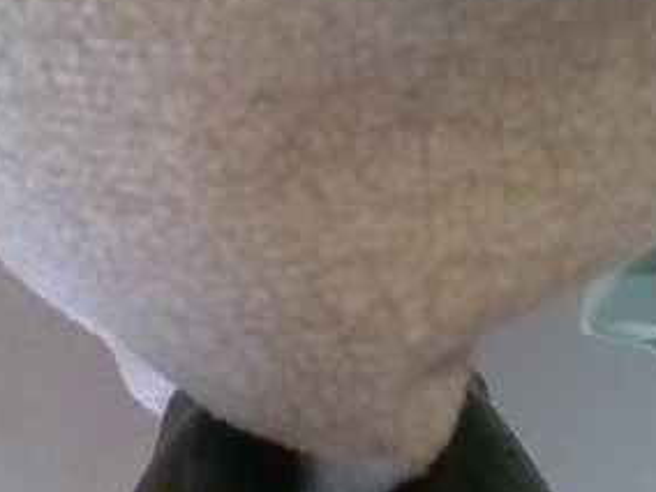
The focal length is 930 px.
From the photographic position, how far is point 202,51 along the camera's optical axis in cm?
5.4

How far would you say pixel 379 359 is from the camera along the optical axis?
2.27 inches

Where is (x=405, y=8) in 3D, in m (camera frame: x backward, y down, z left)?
(-0.056, -0.014, -0.004)

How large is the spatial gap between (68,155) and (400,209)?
0.021 meters

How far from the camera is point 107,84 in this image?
0.055 m

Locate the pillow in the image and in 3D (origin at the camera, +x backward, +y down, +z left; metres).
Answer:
[393,56], at (-0.056, -0.011, -0.004)

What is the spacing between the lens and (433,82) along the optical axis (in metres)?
0.057

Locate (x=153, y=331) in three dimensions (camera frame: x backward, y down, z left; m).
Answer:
(-0.061, 0.006, 0.011)

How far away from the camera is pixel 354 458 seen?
61 millimetres

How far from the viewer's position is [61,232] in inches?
2.32

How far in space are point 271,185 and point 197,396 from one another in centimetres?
1.6

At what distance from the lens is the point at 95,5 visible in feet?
0.178

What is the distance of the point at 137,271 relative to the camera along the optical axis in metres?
0.059

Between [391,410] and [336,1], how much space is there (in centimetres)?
2.5
